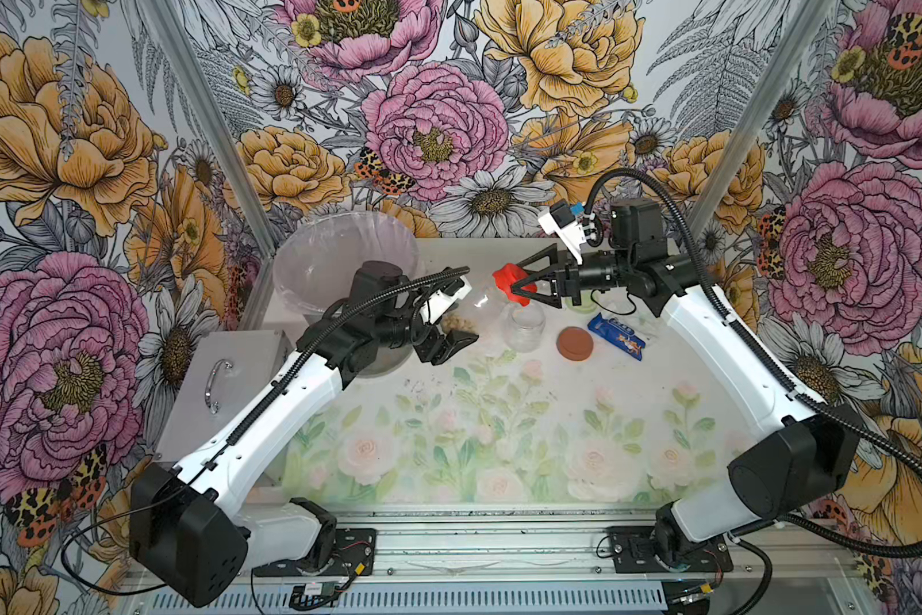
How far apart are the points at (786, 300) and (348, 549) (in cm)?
97.3
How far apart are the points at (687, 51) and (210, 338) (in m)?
1.106
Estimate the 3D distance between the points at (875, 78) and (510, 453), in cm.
89.6
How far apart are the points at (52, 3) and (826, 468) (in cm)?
112.9
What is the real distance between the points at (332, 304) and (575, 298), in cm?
34.5
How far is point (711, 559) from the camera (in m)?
0.740
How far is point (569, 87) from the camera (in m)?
0.939
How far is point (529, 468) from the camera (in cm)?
85.0
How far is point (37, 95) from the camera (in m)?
0.579
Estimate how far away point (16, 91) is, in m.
0.554
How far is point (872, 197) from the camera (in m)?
0.715
